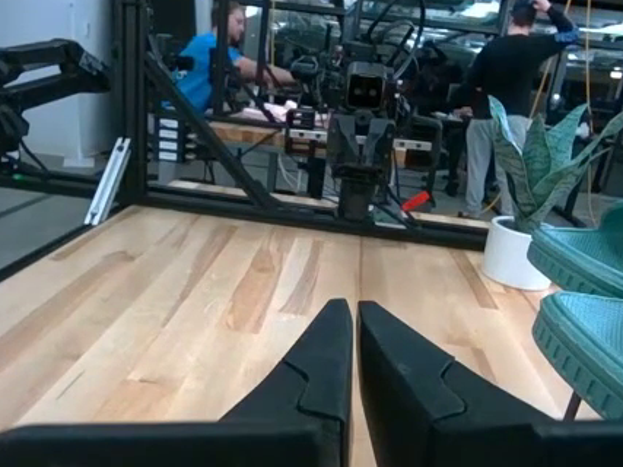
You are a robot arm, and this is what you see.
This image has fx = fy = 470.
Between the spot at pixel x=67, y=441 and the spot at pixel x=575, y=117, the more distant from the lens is the spot at pixel x=575, y=117.
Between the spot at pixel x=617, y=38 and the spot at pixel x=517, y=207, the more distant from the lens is the spot at pixel x=617, y=38.
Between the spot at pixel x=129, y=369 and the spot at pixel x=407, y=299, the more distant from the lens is the spot at pixel x=407, y=299.
